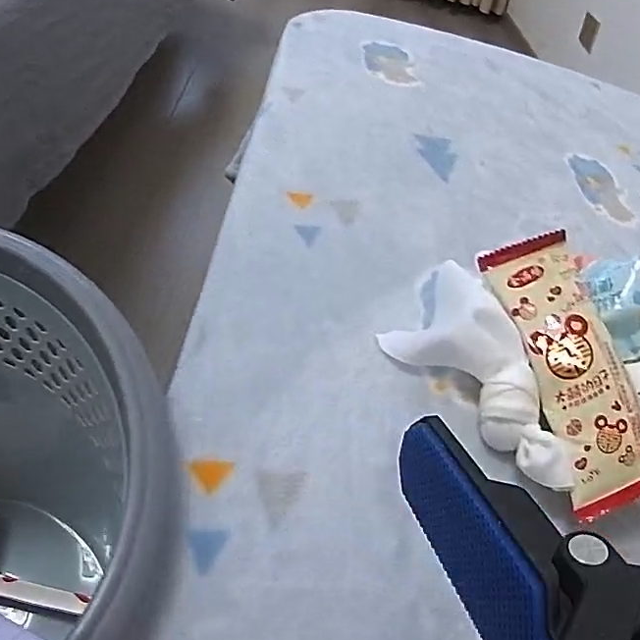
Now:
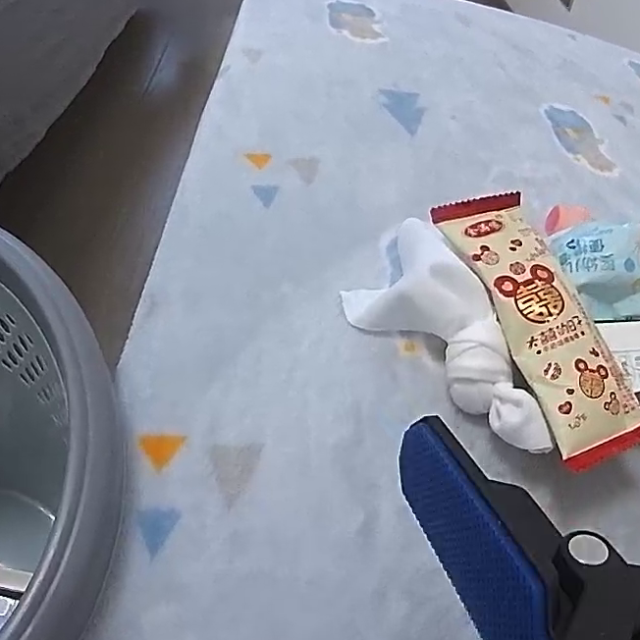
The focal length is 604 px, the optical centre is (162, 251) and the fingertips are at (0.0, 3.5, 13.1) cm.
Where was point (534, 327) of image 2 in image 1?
[562, 383]
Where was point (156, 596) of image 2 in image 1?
[205, 609]
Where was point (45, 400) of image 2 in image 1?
[87, 421]
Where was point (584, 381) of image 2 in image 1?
[602, 438]
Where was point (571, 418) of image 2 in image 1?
[585, 473]
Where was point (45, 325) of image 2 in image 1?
[100, 348]
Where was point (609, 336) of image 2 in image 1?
[639, 377]
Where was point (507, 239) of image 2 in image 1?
[547, 287]
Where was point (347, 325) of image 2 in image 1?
[387, 359]
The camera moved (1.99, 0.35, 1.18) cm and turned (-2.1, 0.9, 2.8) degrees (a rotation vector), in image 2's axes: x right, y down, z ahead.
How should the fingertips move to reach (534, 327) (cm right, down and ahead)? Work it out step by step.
Same point in image 1: (562, 383)
Lens distortion: too large to triangulate
Estimated depth ≈ 20.0 cm
Right of the camera ≈ 14.4 cm
Down from the camera ≈ 2.9 cm
From the fingertips = (right, down, depth) - fingertips = (14.4, 2.9, 20.0) - (0.0, 3.5, 13.1) = (14.4, -0.6, 6.9) cm
Between the fingers? no
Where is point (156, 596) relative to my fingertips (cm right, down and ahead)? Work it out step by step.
Same point in image 1: (205, 609)
Lens distortion: too large to triangulate
Estimated depth ≈ 16.8 cm
Right of the camera ≈ -0.2 cm
Down from the camera ≈ 10.9 cm
From the fingertips = (right, down, depth) - fingertips = (-0.2, 10.9, 16.8) - (0.0, 3.5, 13.1) = (-0.2, 7.4, 3.7) cm
Between the fingers? no
